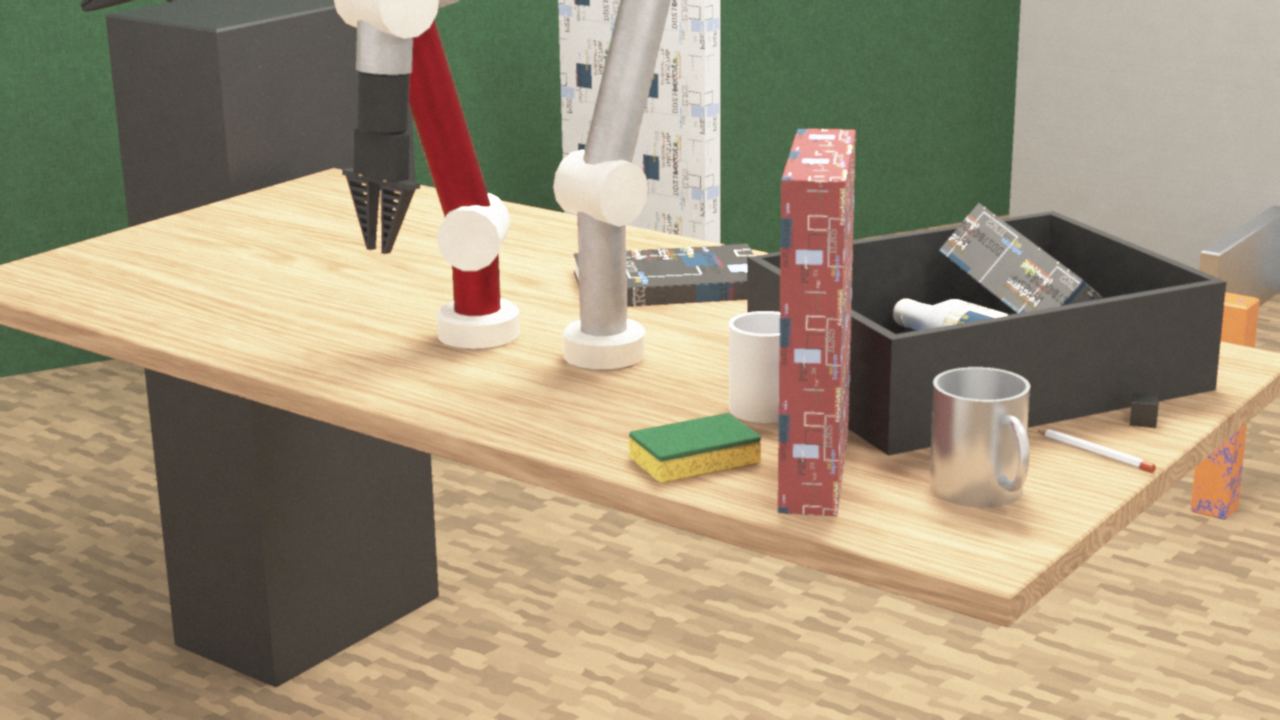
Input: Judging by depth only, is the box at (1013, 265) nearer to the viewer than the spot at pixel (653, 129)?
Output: yes
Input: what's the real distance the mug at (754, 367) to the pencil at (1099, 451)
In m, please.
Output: Best guess: 0.35 metres.
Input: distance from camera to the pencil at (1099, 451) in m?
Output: About 1.85 metres from the camera.
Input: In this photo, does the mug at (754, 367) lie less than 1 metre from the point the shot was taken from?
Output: no
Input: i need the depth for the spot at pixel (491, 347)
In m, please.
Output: I'd estimate 2.16 metres.
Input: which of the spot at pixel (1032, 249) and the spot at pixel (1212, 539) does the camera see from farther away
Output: The spot at pixel (1212, 539) is further.
